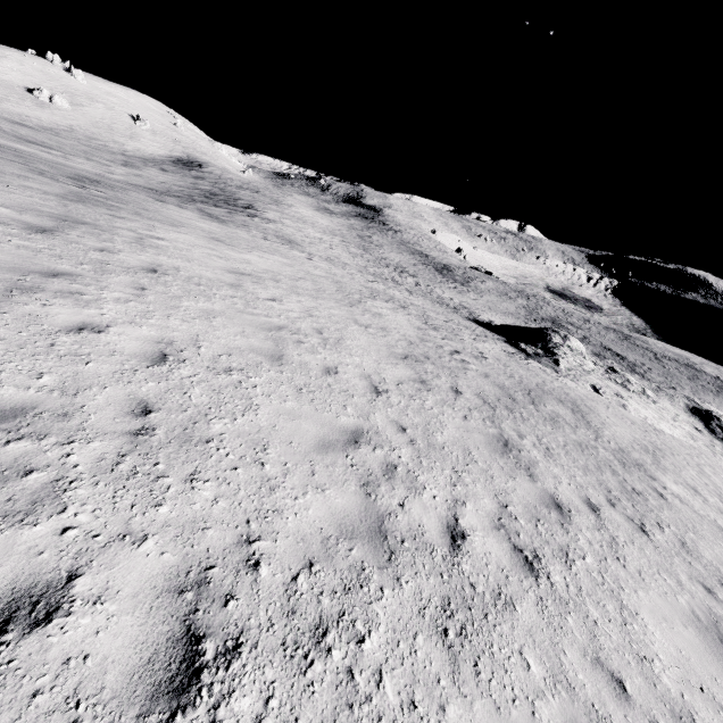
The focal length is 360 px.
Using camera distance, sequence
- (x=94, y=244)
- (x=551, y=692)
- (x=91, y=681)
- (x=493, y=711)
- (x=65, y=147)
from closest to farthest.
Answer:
(x=91, y=681), (x=493, y=711), (x=551, y=692), (x=94, y=244), (x=65, y=147)

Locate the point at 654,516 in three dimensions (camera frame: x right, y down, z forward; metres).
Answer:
(6.50, 3.44, 8.06)

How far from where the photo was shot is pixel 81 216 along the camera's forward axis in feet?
32.2

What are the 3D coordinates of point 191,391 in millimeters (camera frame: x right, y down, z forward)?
(-2355, 416, 5042)

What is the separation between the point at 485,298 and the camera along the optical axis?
54.6 meters

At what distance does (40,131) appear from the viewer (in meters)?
56.8

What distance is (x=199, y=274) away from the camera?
32.1ft

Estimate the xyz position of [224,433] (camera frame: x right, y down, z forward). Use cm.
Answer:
(-171, 90, 455)

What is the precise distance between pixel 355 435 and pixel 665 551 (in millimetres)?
6303

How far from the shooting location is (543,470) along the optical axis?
25.5 ft

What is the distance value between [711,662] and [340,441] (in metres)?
5.47

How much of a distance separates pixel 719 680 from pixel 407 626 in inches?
168

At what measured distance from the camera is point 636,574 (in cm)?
566

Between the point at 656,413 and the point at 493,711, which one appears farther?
the point at 656,413

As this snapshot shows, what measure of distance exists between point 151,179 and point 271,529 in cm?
6101

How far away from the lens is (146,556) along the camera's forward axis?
9.46 ft

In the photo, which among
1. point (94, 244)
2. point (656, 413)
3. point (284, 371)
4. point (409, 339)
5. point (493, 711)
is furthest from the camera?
point (656, 413)

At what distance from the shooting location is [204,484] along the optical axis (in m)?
3.73

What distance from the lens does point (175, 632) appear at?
253 cm

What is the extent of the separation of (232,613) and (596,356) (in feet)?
144

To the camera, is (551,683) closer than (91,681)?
No

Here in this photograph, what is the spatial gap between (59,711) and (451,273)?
72624mm

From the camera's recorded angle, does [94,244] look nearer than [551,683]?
No
